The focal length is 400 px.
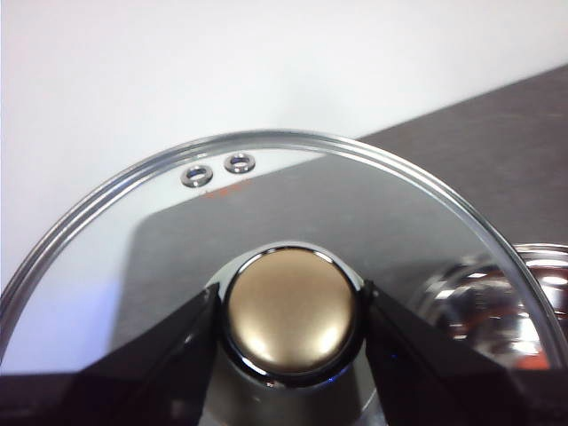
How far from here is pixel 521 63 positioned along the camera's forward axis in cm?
79.1

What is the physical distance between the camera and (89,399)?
0.058 meters

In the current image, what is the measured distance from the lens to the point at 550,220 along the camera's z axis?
0.566m

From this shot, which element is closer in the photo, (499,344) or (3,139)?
(499,344)

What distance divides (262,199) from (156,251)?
0.212 meters

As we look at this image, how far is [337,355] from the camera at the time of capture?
104 mm

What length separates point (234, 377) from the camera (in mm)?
119

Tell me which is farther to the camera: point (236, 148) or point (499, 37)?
point (499, 37)

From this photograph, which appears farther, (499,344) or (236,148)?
(499,344)

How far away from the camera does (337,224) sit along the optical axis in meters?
0.661

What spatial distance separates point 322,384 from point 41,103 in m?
0.736

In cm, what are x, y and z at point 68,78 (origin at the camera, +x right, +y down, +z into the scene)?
(-35.6, -21.7, 65.0)

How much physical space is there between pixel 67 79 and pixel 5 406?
2.363 feet

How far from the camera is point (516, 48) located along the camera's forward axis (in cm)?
76.7

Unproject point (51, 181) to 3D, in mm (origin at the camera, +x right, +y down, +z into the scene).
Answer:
(-450, -60, 761)

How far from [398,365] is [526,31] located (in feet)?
2.801

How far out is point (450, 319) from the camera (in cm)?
39.2
